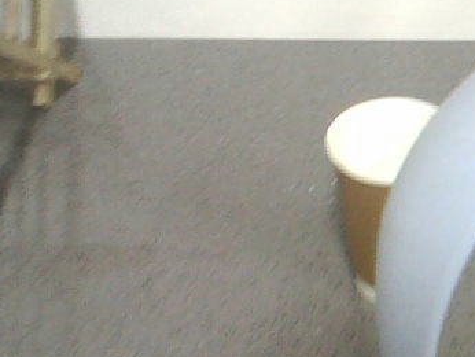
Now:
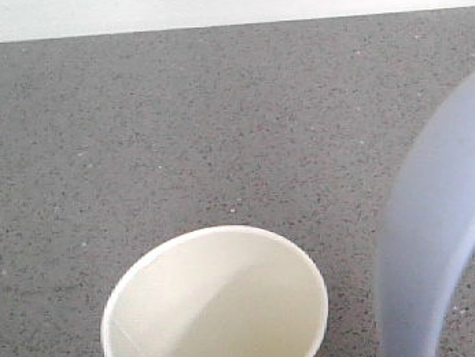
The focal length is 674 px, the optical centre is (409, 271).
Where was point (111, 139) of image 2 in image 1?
[298, 102]
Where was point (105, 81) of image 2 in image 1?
[295, 69]
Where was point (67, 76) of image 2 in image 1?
[269, 64]
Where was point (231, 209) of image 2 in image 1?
hidden
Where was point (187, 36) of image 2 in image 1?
[353, 46]
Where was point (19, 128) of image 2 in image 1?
[236, 91]
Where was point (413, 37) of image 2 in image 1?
out of view
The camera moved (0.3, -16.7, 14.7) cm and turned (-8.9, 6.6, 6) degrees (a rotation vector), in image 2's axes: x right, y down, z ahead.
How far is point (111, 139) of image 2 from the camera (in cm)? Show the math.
Match in image 1: (298, 102)
Lens distortion: small
Without the rotation = (298, 102) rotated by (8.9, -6.6, -6) degrees = (184, -3)
Shift in y = -3 - 139 = -142 px
Pixels from centre = -3 - 271 = -274 px
Depth = (focal length * move down - pixels from centre * move ahead) / shift = (674 * (-16.7) - (-274) * 14.7) / (-142) = (-11255.8 - (-4027.8)) / (-142) = -7228 / (-142) = 50.9 cm
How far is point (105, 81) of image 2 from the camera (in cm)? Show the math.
Match in image 1: (295, 69)
Lens distortion: small
Without the rotation = (295, 69) rotated by (8.9, -6.6, -6) degrees = (175, -41)
Shift in y = -41 - 81 = -122 px
Pixels from centre = -41 - 271 = -312 px
Depth = (focal length * move down - pixels from centre * move ahead) / shift = (674 * (-16.7) - (-312) * 14.7) / (-122) = (-11255.8 - (-4586.4)) / (-122) = -6669.4 / (-122) = 54.7 cm
